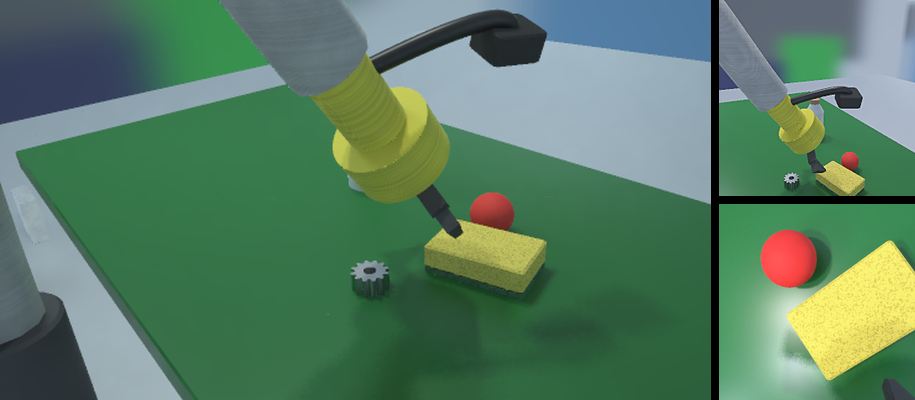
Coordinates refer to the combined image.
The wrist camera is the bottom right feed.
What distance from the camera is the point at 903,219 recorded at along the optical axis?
184 millimetres

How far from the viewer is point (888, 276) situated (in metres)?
0.157

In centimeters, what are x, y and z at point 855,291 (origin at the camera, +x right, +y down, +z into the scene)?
(2.7, -0.7, 16.2)

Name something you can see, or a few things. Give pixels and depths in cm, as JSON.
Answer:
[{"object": "ball", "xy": [788, 258], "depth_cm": 15.9}, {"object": "sponge", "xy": [863, 311], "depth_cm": 16.0}]

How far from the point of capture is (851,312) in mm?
162

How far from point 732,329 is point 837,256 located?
0.382 ft

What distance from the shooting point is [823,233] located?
0.647ft

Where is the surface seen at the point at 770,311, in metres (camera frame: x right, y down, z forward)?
(-0.042, 0.009, 0.206)

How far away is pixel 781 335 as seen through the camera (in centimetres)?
20.3

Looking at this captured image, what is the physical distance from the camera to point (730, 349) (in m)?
0.213

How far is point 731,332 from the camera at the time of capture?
21.4 centimetres

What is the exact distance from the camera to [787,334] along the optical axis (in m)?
0.201
